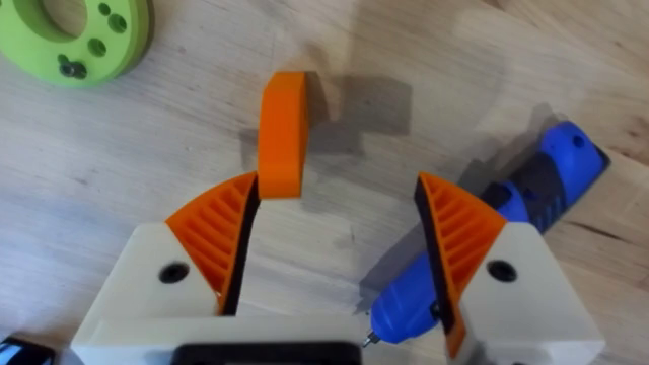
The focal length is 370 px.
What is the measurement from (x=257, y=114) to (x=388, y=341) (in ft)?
0.664

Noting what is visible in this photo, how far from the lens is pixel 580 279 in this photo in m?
0.316

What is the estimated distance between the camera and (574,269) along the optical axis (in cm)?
31.1

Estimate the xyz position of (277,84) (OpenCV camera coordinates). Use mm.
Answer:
(-29, -52, 209)

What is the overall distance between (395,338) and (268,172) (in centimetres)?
18.9

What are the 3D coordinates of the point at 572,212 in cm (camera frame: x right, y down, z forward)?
(18.9, 2.7, 28.7)

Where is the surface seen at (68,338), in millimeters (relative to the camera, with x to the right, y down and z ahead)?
(-242, 150, 344)

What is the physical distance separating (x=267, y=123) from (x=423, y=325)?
0.203 m

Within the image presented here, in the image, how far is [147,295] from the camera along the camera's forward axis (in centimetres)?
11.2

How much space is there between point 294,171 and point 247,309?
200 mm

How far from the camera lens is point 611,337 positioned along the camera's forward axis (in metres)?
0.346

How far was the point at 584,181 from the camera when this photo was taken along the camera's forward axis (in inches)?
9.88

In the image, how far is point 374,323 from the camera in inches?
11.55

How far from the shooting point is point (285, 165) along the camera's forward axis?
0.586 feet

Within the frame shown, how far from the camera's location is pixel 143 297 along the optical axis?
0.366ft

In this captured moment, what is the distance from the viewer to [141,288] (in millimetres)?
115
